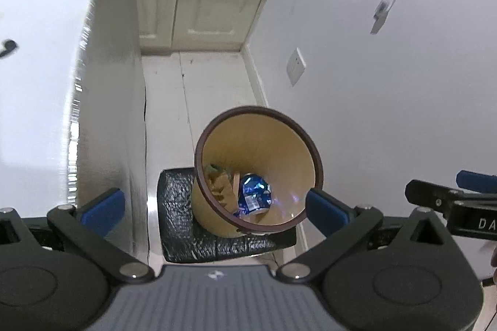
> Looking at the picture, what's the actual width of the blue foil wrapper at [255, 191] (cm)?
8.3cm, roughly.
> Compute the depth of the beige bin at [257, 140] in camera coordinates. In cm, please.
It's 62.7cm away.
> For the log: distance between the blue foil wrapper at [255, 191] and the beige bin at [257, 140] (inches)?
About 5.7in apart.
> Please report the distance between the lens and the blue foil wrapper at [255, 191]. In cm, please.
Maybe 68.0cm.
